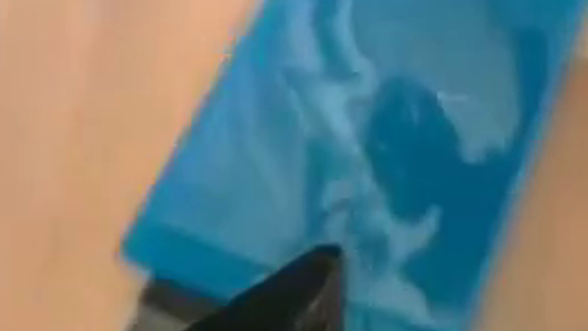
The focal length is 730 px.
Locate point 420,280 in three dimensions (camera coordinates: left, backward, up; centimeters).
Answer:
(-4.2, -23.7, -3.8)

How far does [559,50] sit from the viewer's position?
25.3 cm

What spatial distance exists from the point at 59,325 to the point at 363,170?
0.13 metres

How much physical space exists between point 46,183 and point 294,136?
117 mm

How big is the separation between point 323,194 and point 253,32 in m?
0.08

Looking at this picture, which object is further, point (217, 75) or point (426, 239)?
point (217, 75)

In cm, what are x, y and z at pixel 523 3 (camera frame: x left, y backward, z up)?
(-8.7, -26.5, 6.1)

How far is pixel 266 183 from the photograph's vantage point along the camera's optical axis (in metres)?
0.27

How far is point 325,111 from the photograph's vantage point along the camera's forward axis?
276mm

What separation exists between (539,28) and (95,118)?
19.3 centimetres

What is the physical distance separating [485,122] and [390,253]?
5.7cm

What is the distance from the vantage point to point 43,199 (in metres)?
0.33

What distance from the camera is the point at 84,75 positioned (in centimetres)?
34.8

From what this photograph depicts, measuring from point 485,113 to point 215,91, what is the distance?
0.11 metres

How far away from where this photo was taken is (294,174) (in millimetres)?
270

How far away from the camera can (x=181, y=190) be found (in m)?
0.29

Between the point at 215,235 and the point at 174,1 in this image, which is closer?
the point at 215,235

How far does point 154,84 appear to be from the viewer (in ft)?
1.09

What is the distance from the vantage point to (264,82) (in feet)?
0.96

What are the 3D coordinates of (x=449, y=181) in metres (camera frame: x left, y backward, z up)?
(-0.054, -0.248, -0.005)
